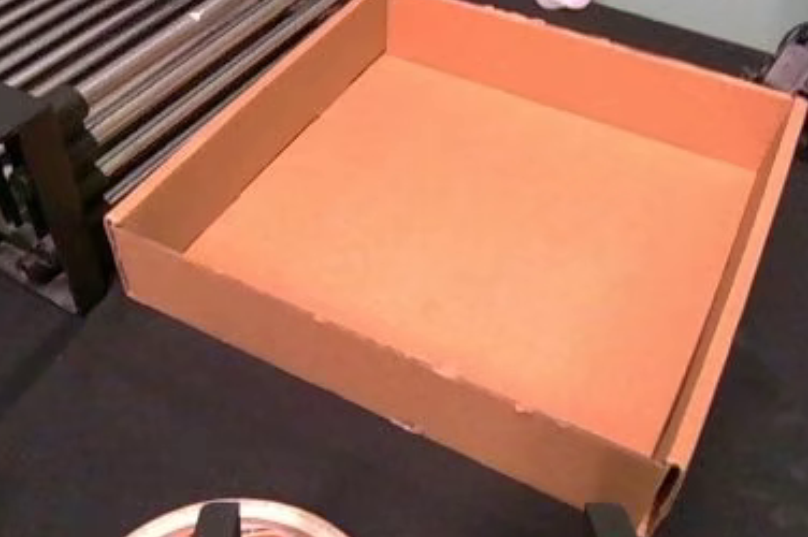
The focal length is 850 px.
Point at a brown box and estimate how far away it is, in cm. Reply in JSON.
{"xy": [486, 220], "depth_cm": 34.4}
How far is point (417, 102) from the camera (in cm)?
40.1
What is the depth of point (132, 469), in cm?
26.3
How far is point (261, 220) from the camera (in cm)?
34.2
